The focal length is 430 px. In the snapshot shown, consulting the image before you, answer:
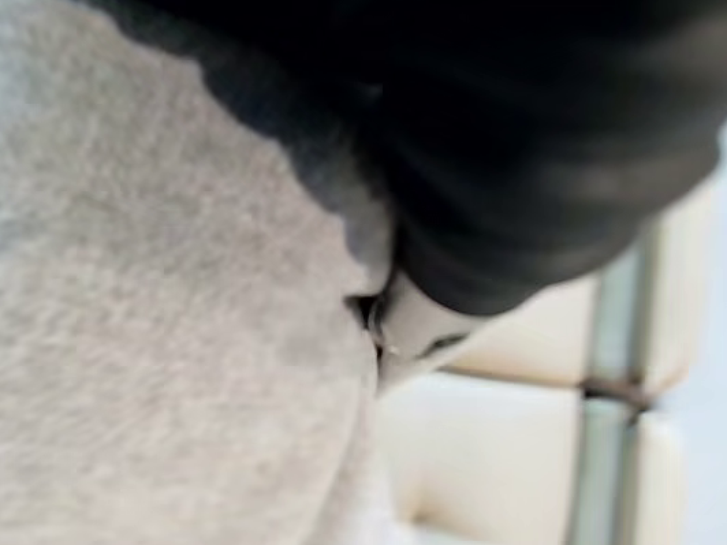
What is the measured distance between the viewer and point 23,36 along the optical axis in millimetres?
67

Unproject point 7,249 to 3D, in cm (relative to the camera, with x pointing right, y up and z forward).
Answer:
(-5.9, 0.4, 6.9)

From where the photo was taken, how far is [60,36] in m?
0.069

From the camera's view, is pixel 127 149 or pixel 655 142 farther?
pixel 127 149

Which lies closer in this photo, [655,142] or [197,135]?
[655,142]

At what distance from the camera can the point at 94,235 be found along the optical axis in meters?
0.075

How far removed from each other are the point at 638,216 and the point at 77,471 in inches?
4.10

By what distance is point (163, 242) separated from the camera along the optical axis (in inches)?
3.14

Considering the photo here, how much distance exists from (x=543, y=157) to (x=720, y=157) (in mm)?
28

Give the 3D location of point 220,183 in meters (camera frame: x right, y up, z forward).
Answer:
(-0.028, 0.017, 0.082)

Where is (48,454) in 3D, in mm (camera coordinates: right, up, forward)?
(-55, -32, 73)

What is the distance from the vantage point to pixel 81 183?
0.074m

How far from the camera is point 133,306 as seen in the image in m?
0.078

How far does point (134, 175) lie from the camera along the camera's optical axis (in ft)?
0.255

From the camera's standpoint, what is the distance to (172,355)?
0.081 metres

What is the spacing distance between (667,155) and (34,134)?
9.5 cm

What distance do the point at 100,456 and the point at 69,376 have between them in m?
0.016

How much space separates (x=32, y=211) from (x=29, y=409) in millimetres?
34

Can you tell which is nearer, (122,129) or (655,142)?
(655,142)

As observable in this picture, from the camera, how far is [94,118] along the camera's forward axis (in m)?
0.074

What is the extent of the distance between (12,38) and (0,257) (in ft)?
0.115
